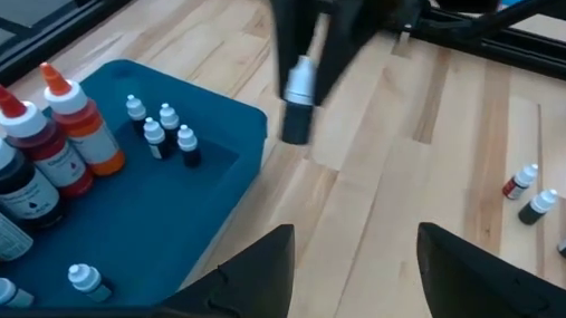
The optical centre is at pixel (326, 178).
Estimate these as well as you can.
- Find the displacement vector from the gripper fingertips to the orange-bodied bottle, in millimeters, with components along the camera axes, x right, y down, z forward.
= (-220, -72, 191)
